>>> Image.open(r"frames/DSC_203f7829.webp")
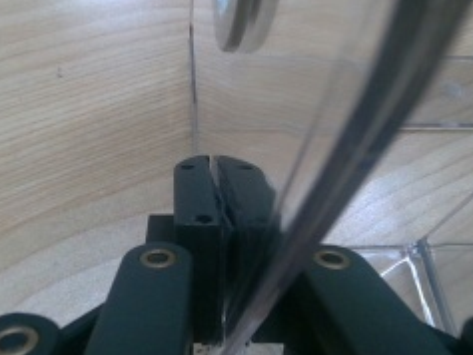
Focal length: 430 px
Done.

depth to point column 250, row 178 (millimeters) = 104
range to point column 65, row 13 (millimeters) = 211
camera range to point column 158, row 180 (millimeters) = 167
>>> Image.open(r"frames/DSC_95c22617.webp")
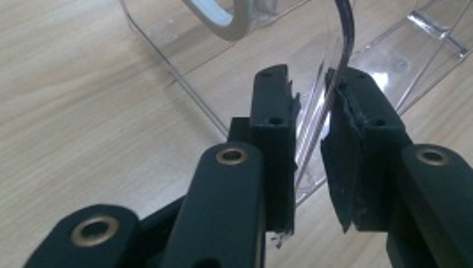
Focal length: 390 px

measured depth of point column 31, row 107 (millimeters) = 222
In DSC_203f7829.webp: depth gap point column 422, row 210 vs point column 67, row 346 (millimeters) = 116
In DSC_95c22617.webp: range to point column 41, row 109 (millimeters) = 221
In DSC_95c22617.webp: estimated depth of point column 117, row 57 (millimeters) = 236
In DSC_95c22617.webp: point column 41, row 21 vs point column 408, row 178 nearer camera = point column 408, row 178
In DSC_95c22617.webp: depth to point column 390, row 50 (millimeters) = 242
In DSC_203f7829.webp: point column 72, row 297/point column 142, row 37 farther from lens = point column 142, row 37
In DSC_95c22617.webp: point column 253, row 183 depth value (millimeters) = 70
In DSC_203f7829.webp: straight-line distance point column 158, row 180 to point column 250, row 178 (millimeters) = 72
